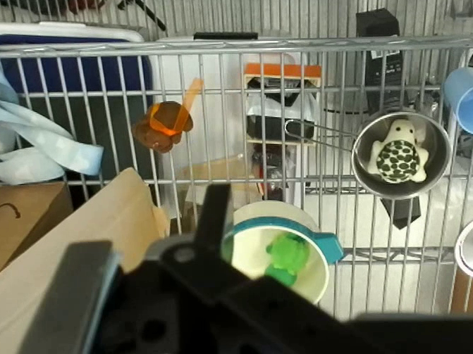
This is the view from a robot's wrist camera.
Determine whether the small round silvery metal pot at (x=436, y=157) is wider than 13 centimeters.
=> no
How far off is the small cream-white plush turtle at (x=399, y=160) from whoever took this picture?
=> about 54.7 centimeters
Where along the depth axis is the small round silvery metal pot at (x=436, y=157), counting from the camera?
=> about 55.4 centimeters
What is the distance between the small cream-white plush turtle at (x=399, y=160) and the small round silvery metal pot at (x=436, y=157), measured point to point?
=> about 4.2 centimeters
